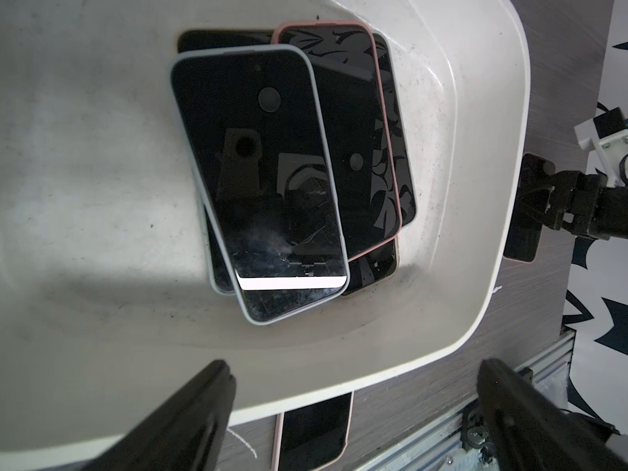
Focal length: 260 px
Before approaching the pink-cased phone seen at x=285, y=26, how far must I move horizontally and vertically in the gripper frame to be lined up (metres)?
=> 0.038 left; 0.118 up
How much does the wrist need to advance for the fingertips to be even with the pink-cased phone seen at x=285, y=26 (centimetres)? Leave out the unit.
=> 12.9
